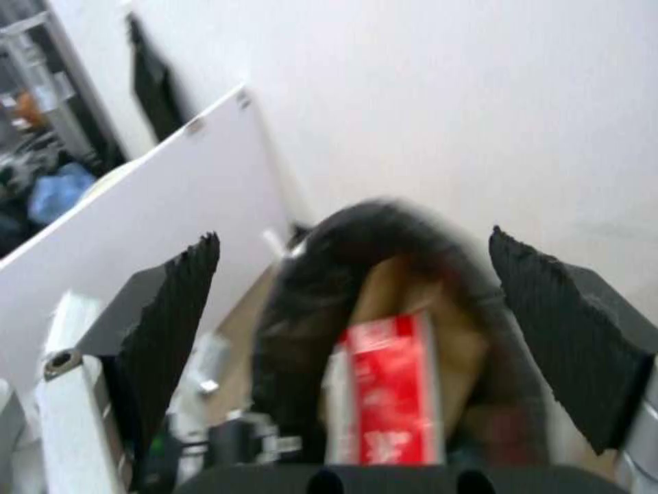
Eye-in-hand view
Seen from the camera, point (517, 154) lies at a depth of 58 cm.
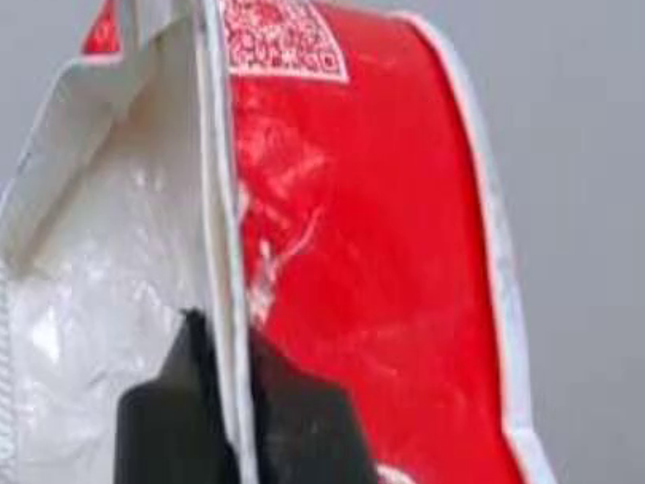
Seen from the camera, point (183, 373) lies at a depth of 12 cm.
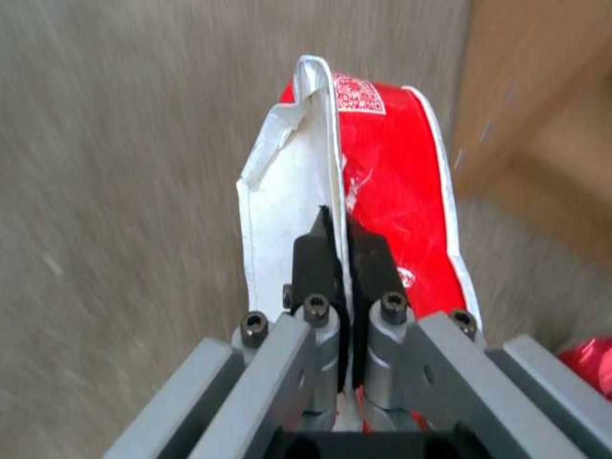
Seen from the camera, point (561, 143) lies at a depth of 21 cm.
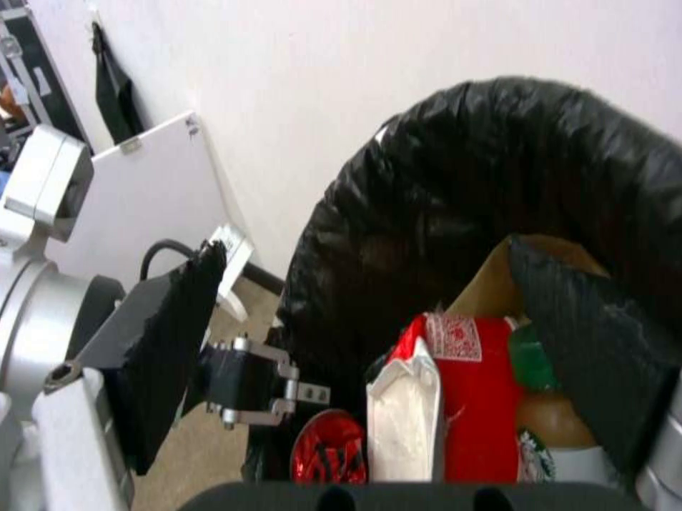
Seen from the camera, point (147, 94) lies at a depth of 110 cm.
